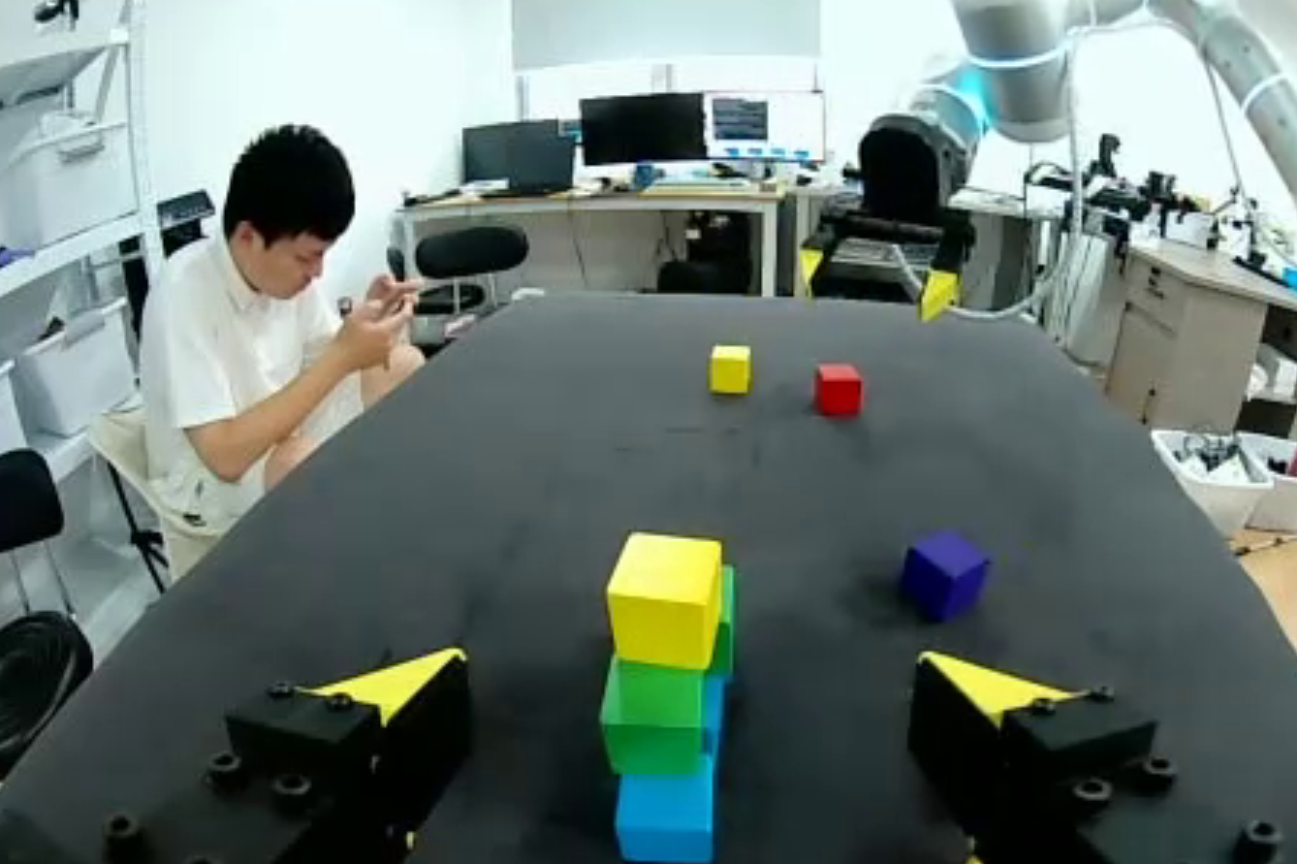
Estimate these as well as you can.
To get the purple cube at column 946, row 571 over to the blue cube at column 664, row 816, would it have to go right or left in the image?
(A) right
(B) left
(B) left
To bring the yellow cube at column 664, row 586 to the purple cube at column 946, row 571, is the motion to the right or to the left in the image?
(A) left
(B) right
(B) right
Benchmarked against the yellow cube at column 664, row 586, is the red cube at column 838, row 382 farther or closer from the viewer's standpoint?
(A) farther
(B) closer
(A) farther
Hey, quick question: would the yellow cube at column 664, row 586 be too wide for the gripper if the fingers open to 10 millimetres?
(A) No
(B) Yes
(B) Yes
